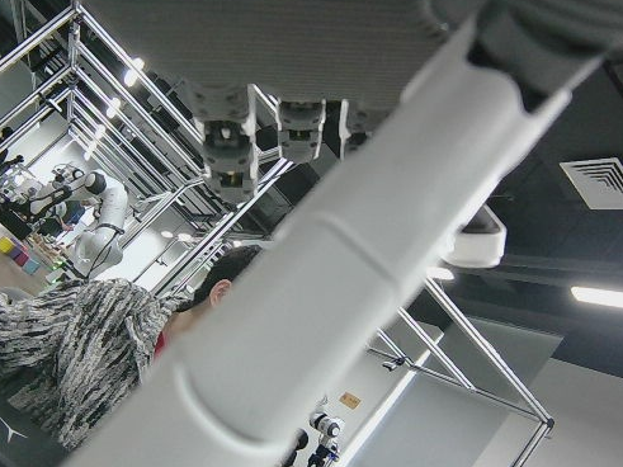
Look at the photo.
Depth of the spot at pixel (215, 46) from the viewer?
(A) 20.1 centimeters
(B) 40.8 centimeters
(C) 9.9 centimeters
(C)
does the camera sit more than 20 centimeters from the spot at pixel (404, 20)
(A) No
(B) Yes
(A)
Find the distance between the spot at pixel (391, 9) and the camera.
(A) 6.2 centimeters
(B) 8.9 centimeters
(B)
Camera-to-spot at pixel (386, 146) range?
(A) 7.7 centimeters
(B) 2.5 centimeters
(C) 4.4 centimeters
(A)
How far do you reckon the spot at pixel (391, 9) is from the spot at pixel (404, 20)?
0.4 centimeters
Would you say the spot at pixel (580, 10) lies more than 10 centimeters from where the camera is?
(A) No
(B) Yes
(A)
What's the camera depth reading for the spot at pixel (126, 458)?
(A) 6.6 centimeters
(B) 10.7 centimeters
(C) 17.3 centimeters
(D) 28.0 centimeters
(A)
